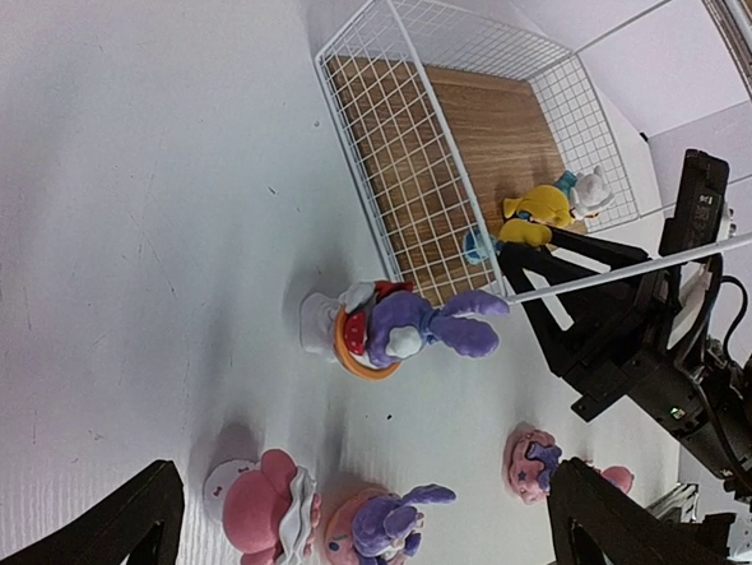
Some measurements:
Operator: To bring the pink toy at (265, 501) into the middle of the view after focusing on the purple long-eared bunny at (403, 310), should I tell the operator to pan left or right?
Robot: left
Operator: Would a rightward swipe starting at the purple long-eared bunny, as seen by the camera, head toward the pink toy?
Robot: no
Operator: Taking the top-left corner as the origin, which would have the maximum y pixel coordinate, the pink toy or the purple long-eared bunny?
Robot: the pink toy
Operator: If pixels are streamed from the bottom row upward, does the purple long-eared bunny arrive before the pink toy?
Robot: no
